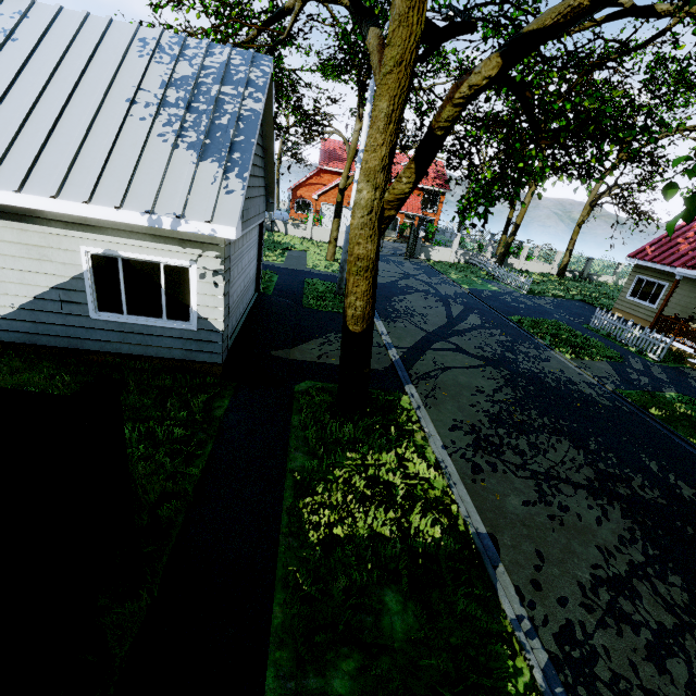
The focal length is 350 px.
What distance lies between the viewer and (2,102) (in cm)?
602

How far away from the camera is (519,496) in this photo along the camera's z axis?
19.9ft

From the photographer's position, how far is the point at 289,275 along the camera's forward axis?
16984 millimetres

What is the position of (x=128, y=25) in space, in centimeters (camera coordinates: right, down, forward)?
(-459, -676, 730)

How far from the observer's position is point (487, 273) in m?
27.9

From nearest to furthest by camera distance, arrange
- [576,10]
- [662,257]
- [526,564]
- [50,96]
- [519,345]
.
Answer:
1. [576,10]
2. [526,564]
3. [50,96]
4. [519,345]
5. [662,257]

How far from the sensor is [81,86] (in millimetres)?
6465

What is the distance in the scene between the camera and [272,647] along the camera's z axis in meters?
3.44

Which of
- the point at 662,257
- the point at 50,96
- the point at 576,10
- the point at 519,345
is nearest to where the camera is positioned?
the point at 576,10

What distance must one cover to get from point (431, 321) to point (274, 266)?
8.67 m

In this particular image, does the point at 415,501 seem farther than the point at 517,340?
No

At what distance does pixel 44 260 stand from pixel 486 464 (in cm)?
907

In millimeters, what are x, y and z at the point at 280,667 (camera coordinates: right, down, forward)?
(-646, 3035, 3309)

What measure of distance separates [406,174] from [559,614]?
6.25m

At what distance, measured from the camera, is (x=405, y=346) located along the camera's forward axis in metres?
11.5

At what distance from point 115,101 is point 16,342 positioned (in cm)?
502

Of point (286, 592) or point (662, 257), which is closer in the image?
point (286, 592)

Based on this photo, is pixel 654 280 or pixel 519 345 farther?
pixel 654 280

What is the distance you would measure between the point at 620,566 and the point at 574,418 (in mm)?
4473

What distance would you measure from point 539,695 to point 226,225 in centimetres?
731

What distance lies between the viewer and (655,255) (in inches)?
749

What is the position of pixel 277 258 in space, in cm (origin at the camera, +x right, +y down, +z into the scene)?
(-396, -507, 1966)

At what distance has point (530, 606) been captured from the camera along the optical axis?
4.37m
